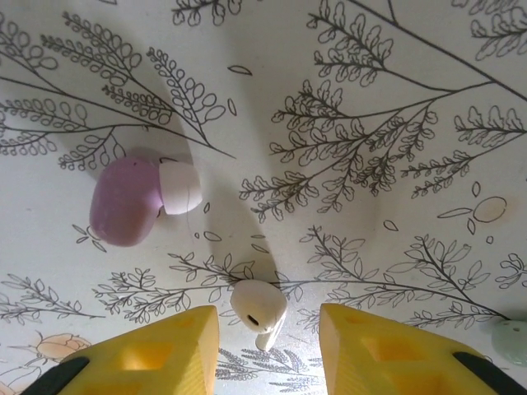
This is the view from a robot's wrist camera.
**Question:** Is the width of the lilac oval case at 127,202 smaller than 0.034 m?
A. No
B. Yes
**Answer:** B

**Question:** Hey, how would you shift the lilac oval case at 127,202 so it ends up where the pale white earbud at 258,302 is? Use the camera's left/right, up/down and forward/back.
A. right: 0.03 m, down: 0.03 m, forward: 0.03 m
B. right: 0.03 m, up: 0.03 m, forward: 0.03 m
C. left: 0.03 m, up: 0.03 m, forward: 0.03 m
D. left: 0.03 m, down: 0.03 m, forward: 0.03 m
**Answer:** A

